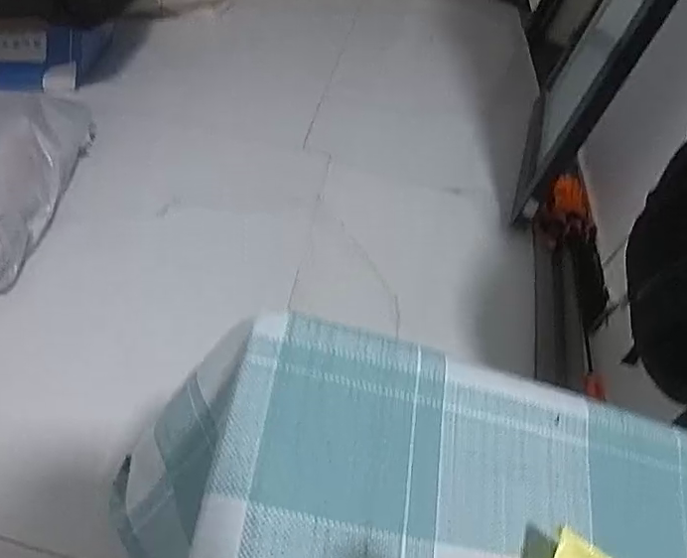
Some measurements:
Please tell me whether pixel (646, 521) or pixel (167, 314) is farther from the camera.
pixel (167, 314)
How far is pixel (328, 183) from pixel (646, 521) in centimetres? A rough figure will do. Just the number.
86
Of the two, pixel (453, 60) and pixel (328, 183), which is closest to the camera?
pixel (328, 183)
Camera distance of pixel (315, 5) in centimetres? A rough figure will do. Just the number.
158
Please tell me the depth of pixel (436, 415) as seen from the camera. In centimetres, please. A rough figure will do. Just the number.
25
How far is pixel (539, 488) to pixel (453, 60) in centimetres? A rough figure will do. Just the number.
150
